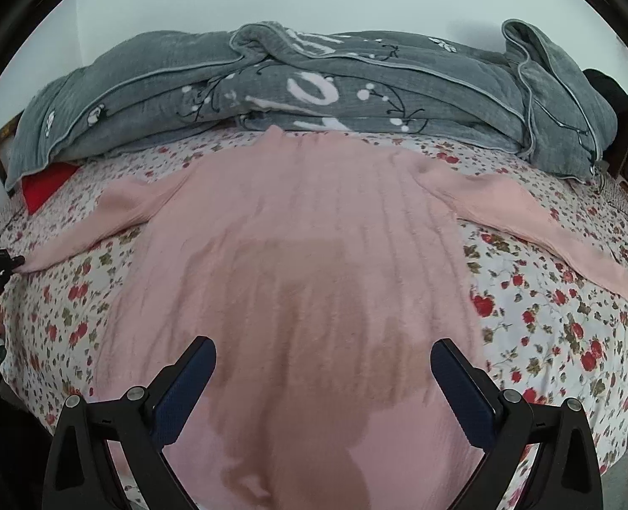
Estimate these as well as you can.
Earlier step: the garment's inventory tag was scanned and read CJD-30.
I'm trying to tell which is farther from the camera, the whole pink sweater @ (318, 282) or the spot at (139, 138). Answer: the spot at (139, 138)
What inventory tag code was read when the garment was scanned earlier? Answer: CJD-30
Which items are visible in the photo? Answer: Pink garment, bed, patterned sheet, folded grey blanket, red item, gripper fingers
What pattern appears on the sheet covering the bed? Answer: The sheet has a pattern of red flowers and green leaves on a white background.
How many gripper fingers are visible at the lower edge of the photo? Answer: Two
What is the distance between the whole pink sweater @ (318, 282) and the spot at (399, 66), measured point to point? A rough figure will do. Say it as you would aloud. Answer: forty-four centimetres
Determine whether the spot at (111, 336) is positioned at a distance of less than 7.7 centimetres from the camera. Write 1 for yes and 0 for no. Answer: 0
